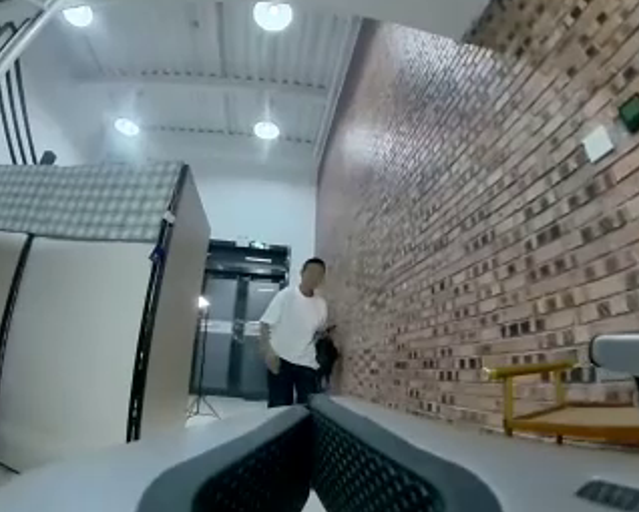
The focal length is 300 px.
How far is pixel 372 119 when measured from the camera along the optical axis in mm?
3125

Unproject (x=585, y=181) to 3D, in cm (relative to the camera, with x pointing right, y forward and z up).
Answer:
(85.8, 78.8, 23.5)

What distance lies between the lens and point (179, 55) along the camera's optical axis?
4.639 metres

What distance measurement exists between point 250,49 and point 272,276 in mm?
4361

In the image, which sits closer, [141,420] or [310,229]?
[141,420]

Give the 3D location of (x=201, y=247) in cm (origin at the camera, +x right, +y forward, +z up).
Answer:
(-84.3, 208.5, 5.7)

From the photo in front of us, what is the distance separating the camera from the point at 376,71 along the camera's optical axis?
3054 millimetres

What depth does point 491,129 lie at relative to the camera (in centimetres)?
126.4

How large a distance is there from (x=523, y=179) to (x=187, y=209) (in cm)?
169.4

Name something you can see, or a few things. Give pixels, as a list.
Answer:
- person (300, 334)
- brick wall (605, 145)

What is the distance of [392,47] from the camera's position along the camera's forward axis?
255.7cm

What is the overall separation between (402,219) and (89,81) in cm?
665.9

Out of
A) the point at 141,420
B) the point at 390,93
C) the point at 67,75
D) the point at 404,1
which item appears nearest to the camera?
the point at 141,420

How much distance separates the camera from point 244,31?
14.125 feet

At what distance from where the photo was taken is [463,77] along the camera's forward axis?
1468 mm

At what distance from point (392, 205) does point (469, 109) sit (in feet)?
3.500

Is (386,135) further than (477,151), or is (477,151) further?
(386,135)

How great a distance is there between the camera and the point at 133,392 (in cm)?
114.7
